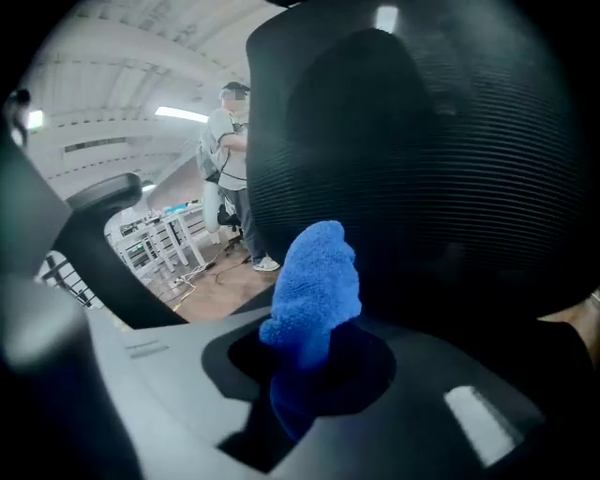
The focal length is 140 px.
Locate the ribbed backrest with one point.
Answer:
(442, 168)

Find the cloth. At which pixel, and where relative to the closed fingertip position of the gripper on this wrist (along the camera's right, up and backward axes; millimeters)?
(317, 282), offset (15, 29, 32)

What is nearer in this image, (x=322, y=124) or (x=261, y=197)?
(x=322, y=124)

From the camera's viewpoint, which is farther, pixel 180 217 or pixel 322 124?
pixel 180 217

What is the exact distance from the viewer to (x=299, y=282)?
2.97 inches

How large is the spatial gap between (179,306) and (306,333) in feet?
5.09

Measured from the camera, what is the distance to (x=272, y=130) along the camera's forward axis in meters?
0.12

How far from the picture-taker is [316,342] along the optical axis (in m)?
0.07

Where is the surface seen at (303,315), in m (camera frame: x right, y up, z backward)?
(0.001, -0.040, -0.068)

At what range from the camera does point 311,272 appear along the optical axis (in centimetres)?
7.6

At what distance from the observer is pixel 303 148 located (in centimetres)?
10.7

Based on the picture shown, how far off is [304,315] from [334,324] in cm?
1.9

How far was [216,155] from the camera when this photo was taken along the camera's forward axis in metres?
0.82

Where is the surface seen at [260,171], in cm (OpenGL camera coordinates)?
(-4.5, 7.2, -14.0)

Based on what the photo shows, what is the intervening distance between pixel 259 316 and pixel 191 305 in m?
1.40

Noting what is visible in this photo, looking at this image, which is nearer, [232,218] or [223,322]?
[223,322]

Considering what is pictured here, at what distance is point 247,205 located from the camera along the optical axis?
989 mm

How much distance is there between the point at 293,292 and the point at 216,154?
3.727 ft

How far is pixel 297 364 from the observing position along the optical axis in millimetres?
66
